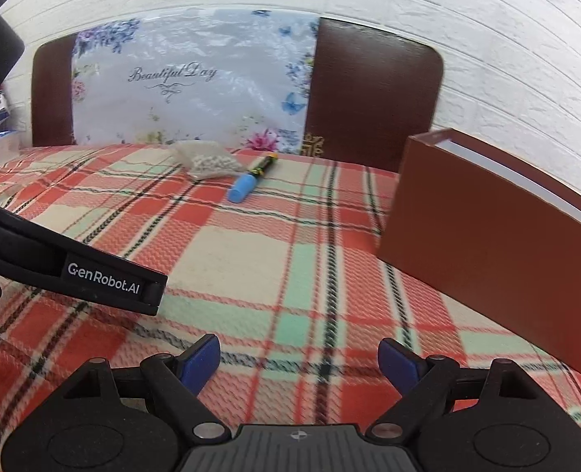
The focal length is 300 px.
In camera coordinates, the brown box at (502,242) has a depth of 16.7 cm.
A straight line from the spot at pixel (125,121) to the brown box at (502,242) would be 58.5 cm long.
From the look of it, the spot at pixel (125,121) is 47.6 cm from the camera.
The z-distance from the camera to the spot at pixel (216,236) is 23.9 cm.
From where the picture was taken, the spot at pixel (302,251) is about 23.5 cm away.
